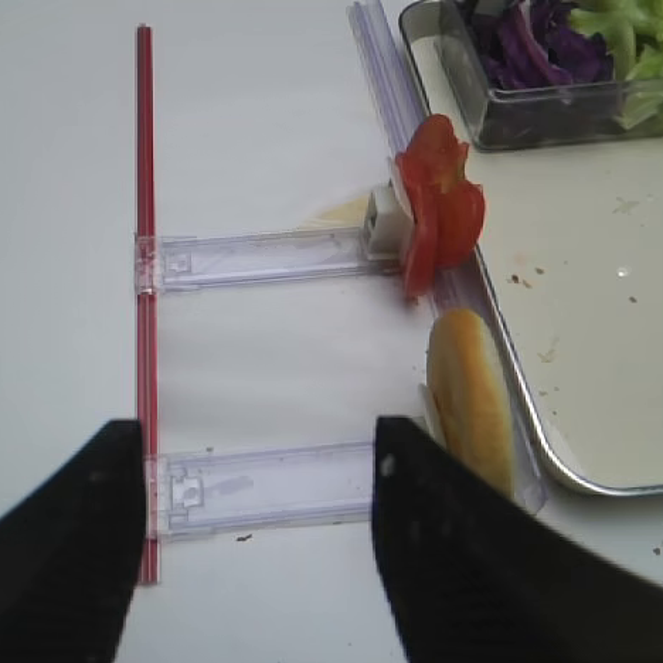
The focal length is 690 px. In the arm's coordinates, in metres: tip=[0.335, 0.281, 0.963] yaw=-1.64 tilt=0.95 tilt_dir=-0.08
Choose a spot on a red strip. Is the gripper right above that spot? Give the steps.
Red strip: pixel (148, 400)
Where the gripper would land: (252, 643)
Gap right in the image ≈ -0.053 m
Gap up in the image ≈ 0.115 m
Image right, in the arm's axes = (cos(yaw), sin(yaw)) = (cos(-1.64), sin(-1.64)) = (-0.069, -0.998)
Image up, in the arm's axes = (-sin(yaw), cos(yaw)) = (0.998, -0.069)
Move = gap right * image right + gap up * image up = -0.053 * (-0.069, -0.998) + 0.115 * (0.998, -0.069) = (0.118, 0.045) m
Goal = tip + move = (0.335, 0.281) + (0.118, 0.045) = (0.453, 0.326) m
Distance to move = sqrt(0.118^2 + 0.045^2) = 0.126 m
Lined up (within 0.02 m)? 0.126 >= 0.02, so no
